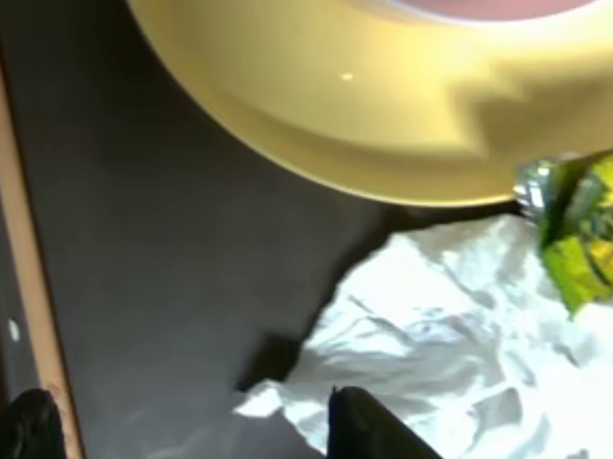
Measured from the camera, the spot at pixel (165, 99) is 0.20 m away.
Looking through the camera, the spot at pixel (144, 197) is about 0.20 m away.
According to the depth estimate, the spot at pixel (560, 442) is 0.21 m from the camera.
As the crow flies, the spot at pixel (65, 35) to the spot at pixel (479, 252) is 0.13 m.
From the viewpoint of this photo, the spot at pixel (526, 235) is 0.21 m away.
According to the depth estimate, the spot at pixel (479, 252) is 0.21 m from the camera.
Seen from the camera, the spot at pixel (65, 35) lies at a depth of 0.19 m.
